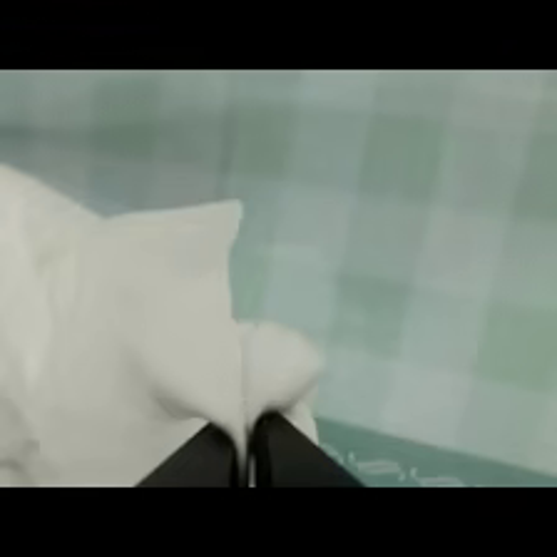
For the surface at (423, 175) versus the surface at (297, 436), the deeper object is the surface at (423, 175).
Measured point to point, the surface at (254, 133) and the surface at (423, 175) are 93mm apart.
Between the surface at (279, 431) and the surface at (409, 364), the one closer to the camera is the surface at (279, 431).
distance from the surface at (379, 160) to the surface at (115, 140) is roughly 151mm
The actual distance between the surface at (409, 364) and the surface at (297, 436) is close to 165mm.
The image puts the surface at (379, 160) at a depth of 299mm.
